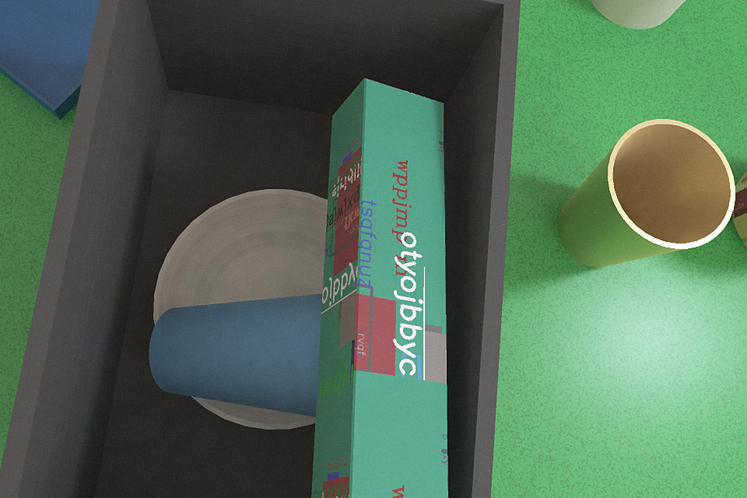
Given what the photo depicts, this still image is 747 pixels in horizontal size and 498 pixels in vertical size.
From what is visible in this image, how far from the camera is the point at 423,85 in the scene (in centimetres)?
48.4

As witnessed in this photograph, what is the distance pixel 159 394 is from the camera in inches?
18.91

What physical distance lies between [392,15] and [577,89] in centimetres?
22.1

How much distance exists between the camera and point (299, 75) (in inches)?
19.19

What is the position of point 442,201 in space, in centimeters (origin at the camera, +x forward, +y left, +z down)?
(38.0, -3.4, -2.3)

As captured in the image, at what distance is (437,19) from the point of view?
0.408m

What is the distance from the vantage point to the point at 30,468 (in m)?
0.317

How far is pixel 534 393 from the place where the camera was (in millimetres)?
519

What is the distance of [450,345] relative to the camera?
1.324ft

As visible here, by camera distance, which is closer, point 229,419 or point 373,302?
point 373,302

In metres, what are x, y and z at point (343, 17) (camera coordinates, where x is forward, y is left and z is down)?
(0.416, 0.016, -0.124)

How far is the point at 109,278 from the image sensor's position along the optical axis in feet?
1.374

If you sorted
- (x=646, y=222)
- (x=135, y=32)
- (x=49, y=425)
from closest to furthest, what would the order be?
(x=49, y=425)
(x=135, y=32)
(x=646, y=222)

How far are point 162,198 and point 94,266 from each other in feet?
0.442

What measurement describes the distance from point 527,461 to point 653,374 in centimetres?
11.0

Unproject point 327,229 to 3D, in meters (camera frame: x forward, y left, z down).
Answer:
(0.390, 0.023, -0.010)

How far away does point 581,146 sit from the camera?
56.7cm

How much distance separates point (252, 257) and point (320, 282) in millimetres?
47

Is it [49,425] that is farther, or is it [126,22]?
[126,22]

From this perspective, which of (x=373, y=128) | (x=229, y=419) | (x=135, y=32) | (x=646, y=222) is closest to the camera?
(x=373, y=128)

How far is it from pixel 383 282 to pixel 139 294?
21.1 centimetres

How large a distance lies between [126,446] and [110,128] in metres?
0.203
